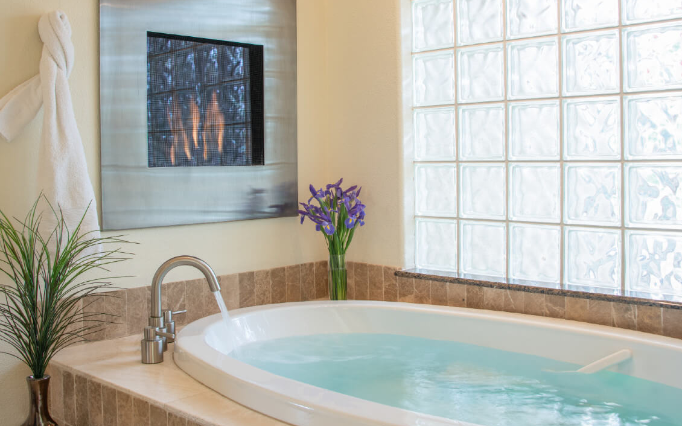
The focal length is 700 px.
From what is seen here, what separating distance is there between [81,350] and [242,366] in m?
0.71

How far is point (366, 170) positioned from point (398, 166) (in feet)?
0.56

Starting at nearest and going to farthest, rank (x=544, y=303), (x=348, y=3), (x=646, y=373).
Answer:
1. (x=646, y=373)
2. (x=544, y=303)
3. (x=348, y=3)

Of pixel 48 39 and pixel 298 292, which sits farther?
pixel 298 292

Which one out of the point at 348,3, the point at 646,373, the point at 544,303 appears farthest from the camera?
the point at 348,3

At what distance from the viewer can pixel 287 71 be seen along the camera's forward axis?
2.96 meters

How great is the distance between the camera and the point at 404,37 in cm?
289

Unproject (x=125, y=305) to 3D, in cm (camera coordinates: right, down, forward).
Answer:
(-75, 32, 245)

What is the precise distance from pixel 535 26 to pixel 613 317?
3.51ft

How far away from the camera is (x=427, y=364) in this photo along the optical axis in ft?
7.51

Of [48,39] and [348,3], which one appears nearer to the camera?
[48,39]

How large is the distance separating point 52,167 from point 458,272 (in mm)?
1559

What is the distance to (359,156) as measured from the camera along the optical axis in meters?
3.04

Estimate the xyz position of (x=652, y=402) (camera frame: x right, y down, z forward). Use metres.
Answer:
(0.85, 0.51, 1.92)

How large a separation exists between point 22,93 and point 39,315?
688 mm

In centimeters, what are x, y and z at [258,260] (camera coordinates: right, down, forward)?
(-35, 20, 291)

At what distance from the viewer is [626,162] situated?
92.2 inches

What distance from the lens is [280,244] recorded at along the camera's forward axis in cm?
300

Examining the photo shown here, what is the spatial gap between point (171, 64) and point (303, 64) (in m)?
0.68

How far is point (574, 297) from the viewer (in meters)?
2.38

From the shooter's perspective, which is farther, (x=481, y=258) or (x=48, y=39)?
(x=481, y=258)

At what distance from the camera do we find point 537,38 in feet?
8.30

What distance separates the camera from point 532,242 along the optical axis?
8.53 feet
